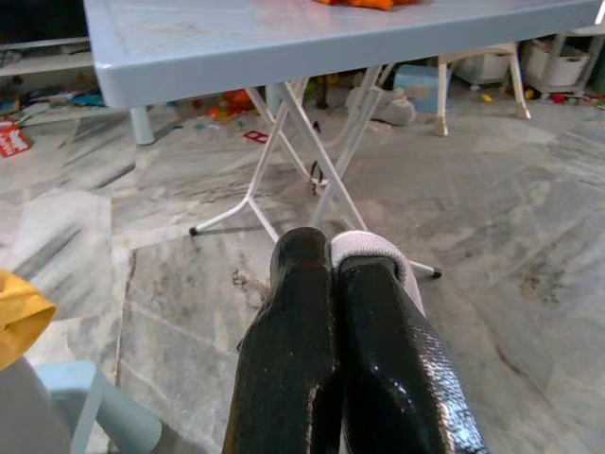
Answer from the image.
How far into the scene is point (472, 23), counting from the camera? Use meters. approximately 0.532 meters
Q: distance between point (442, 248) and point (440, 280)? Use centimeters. approximately 14.7 centimeters
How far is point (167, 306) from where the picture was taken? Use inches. approximately 42.5 inches
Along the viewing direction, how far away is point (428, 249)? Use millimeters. approximately 1245 millimeters
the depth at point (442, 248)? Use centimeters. approximately 124.8 centimeters
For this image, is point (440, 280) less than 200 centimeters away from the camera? yes
